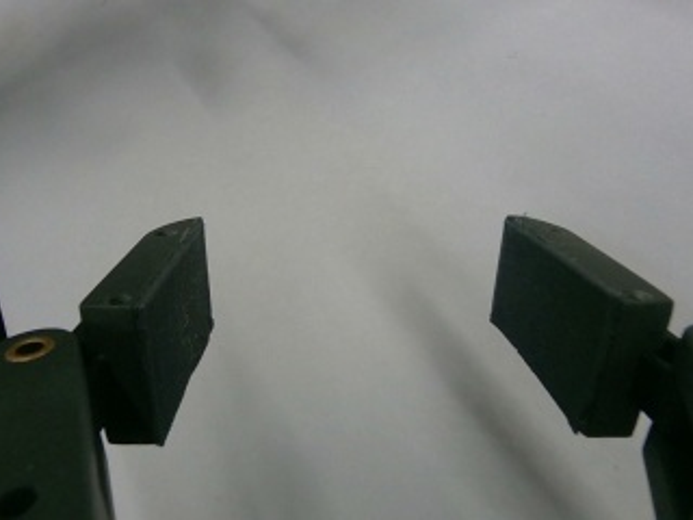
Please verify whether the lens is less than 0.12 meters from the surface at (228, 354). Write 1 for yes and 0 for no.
0
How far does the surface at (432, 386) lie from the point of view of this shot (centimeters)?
Its depth is about 14.6 centimeters.
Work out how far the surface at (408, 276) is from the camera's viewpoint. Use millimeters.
I'd estimate 164 millimeters.
